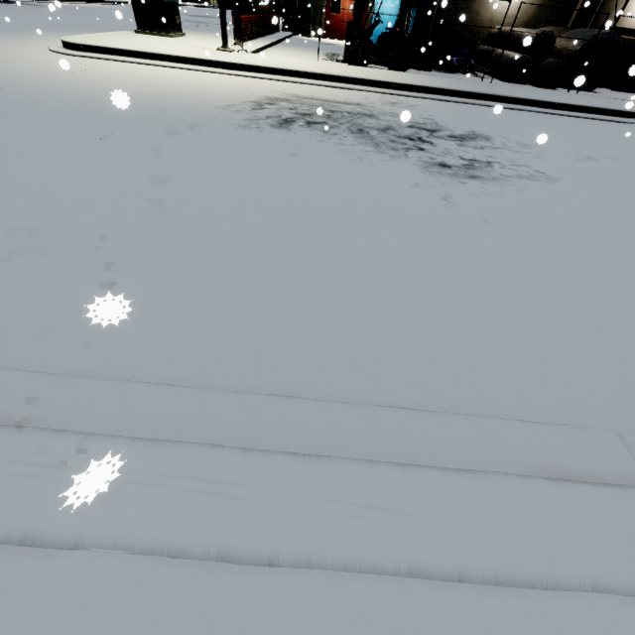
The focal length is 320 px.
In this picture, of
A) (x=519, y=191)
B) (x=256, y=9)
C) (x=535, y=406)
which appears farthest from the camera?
(x=256, y=9)

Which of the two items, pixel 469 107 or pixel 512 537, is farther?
pixel 469 107

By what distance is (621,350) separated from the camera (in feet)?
7.75

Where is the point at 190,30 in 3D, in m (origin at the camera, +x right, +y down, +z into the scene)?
(-6.44, -14.52, 16.05)

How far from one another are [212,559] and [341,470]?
1.73ft

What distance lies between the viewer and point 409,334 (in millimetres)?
2277

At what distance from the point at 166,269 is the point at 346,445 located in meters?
1.97

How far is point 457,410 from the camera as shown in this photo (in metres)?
1.86

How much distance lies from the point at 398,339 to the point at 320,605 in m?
1.54

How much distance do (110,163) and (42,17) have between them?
22124 millimetres

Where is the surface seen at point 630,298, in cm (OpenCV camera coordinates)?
(285, -18, 289)

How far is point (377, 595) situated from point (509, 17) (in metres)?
24.7

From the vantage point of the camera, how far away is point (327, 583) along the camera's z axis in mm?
1038

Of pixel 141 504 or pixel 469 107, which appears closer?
pixel 141 504

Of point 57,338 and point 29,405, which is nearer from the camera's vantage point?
point 29,405

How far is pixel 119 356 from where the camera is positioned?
6.24 ft

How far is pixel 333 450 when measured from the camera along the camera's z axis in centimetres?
155

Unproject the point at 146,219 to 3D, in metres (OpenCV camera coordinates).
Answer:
(-1.65, -0.94, 3.06)

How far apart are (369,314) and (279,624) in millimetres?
1808

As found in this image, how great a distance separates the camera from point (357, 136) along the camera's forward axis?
19.2 feet

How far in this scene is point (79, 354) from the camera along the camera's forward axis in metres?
1.90

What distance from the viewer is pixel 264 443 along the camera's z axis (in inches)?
60.5

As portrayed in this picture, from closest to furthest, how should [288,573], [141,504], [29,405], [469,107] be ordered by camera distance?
[288,573], [141,504], [29,405], [469,107]
